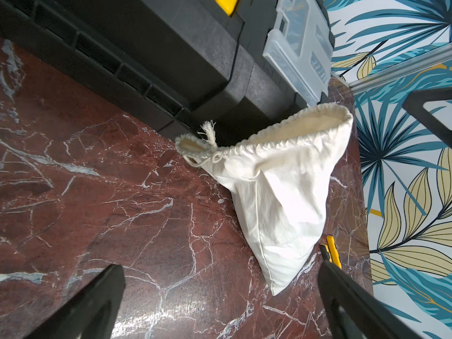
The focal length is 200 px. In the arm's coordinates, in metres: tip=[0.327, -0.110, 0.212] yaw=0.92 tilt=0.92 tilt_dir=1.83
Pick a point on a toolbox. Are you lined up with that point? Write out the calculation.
Toolbox: pixel (150, 37)
Going straight down, the gripper lands at: (117, 230)
Offset right in the image ≈ -0.027 m (measured parallel to the ground, though from here the point appears right of the landing spot)
Offset up in the image ≈ 0.134 m
Image right, in the arm's axes = (cos(yaw), sin(yaw)) = (cos(0.92), sin(0.92)) = (0.606, 0.796)
Image up, in the arm's axes = (-sin(yaw), cos(yaw)) = (-0.796, 0.606)
Move = offset right * image right + offset up * image up = -0.027 * (0.606, 0.796) + 0.134 * (-0.796, 0.606) = (-0.123, 0.060) m
Goal = tip + move = (0.327, -0.110) + (-0.123, 0.060) = (0.204, -0.050) m
Distance to move = sqrt((-0.123)^2 + 0.060^2) = 0.137 m
Lined up (within 0.02 m)? 0.137 >= 0.02, so no
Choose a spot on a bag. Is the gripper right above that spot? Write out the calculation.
Bag: pixel (270, 195)
Going straight down, the gripper lands at: (117, 230)
Offset right in the image ≈ 0.123 m
Offset up in the image ≈ 0.037 m
Image right, in the arm's axes = (cos(yaw), sin(yaw)) = (cos(0.92), sin(0.92)) = (0.606, 0.796)
Image up, in the arm's axes = (-sin(yaw), cos(yaw)) = (-0.796, 0.606)
Move = offset right * image right + offset up * image up = 0.123 * (0.606, 0.796) + 0.037 * (-0.796, 0.606) = (0.045, 0.120) m
Goal = tip + move = (0.327, -0.110) + (0.045, 0.120) = (0.372, 0.010) m
Distance to move = sqrt(0.045^2 + 0.120^2) = 0.128 m
Lined up (within 0.02 m)? 0.128 >= 0.02, so no
